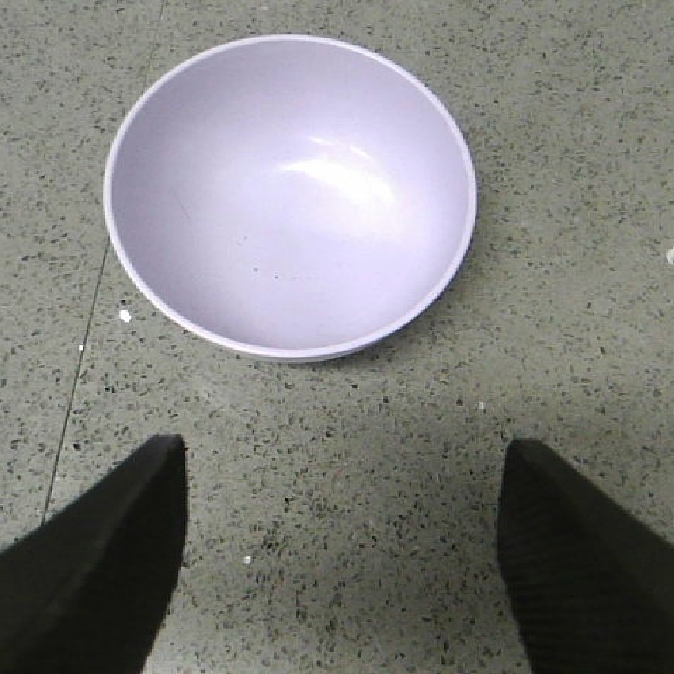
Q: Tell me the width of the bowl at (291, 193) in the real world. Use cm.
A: 13.1 cm
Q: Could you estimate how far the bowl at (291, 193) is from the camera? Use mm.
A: 301 mm
